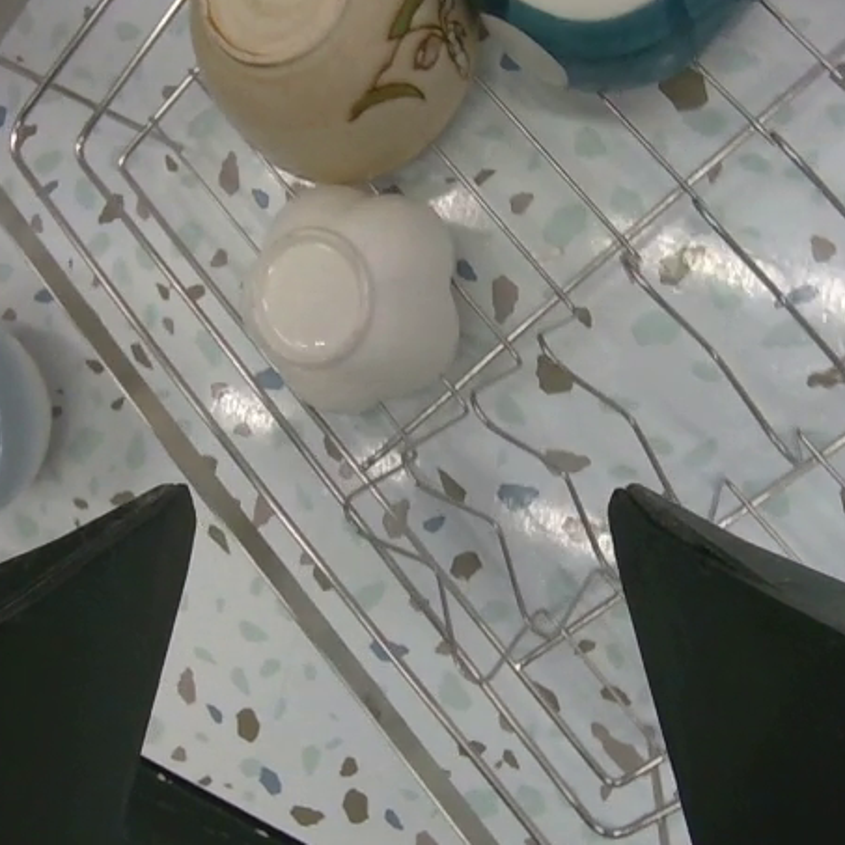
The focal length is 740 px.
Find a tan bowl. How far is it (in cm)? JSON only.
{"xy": [338, 53], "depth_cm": 25.3}
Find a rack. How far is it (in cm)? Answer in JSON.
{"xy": [711, 314], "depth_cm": 29.8}
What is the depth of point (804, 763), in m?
0.075
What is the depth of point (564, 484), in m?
0.325
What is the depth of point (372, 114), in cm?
27.1
